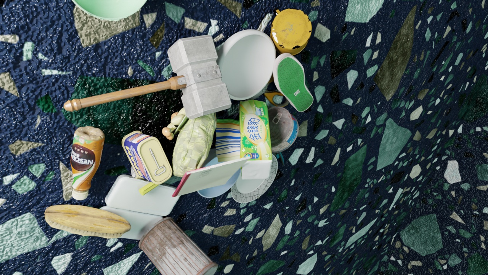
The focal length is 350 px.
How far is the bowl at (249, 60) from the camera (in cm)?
87.1
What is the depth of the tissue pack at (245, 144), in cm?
93.1
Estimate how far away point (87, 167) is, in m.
0.73
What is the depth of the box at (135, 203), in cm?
93.3
